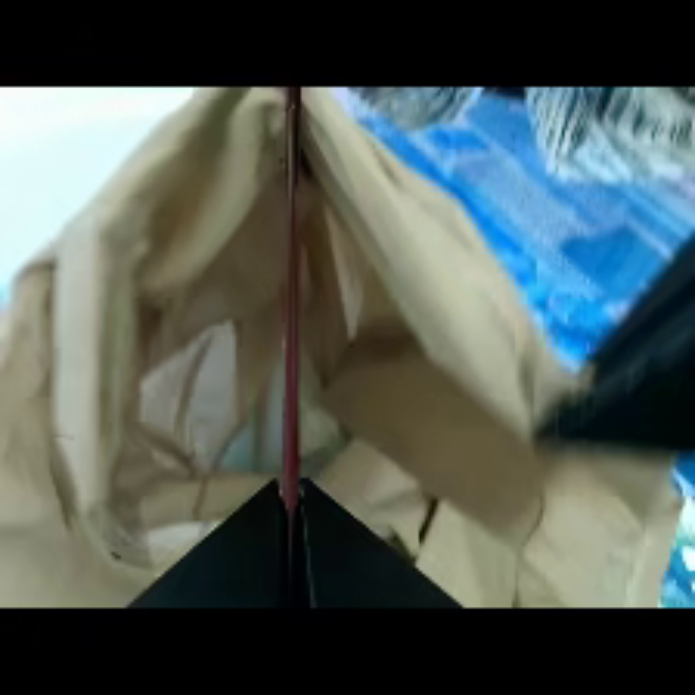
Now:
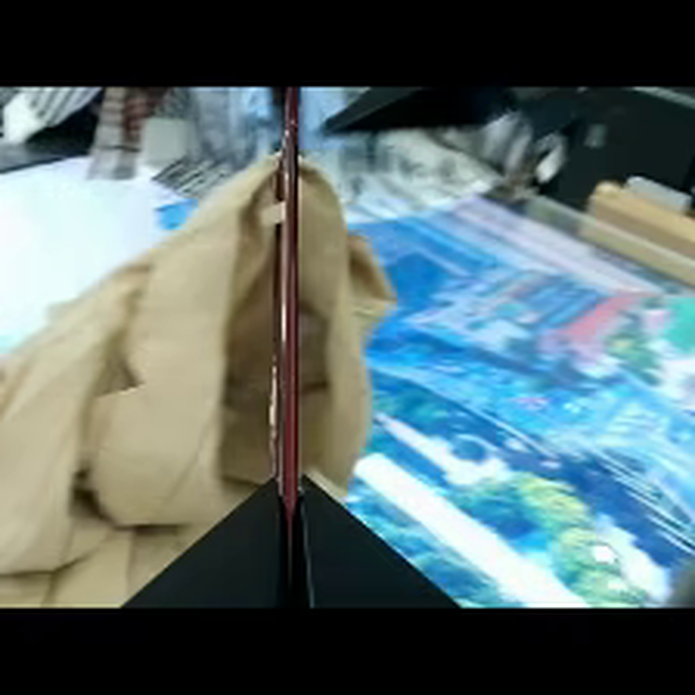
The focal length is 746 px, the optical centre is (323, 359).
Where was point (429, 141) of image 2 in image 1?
[674, 96]
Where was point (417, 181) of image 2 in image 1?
[647, 141]
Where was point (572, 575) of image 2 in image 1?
out of view
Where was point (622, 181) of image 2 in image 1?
out of view
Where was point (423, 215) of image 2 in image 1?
[649, 185]
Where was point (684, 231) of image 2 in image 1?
out of view
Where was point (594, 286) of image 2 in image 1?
out of view
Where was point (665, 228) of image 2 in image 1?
out of view
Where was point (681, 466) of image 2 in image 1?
out of view
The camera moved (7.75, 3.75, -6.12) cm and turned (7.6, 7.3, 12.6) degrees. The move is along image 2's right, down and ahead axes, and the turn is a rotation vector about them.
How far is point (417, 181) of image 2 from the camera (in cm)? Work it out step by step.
Same point in image 1: (647, 141)
Lens distortion: small
Without the rotation = (647, 141) rotated by (-7.6, -7.3, -12.6) degrees = (491, 201)
Disparity in x = 491 − 417 = 74 px
Pixels from centre = 491 − 323 = 168 px
Depth = (focal length × move right − pixels from centre × move ahead) ÷ disparity = (746 × 7.75 − 168 × (-6.12)) ÷ 74 = (5781.5 − (-1028.16)) ÷ 74 = 6809.66 ÷ 74 = 92.0 cm
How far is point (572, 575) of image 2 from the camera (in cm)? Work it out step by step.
Same point in image 1: out of view, so can't triangulate
Depth ≈ 48.1 cm
